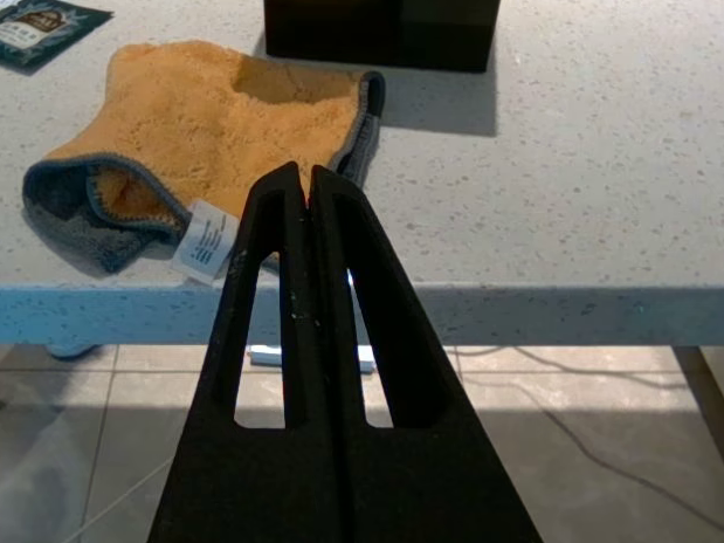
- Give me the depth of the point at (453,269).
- approx. 343 mm
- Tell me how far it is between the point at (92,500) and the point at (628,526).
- approx. 854 mm
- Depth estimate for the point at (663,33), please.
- approx. 499 mm
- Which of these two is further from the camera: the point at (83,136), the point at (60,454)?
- the point at (60,454)
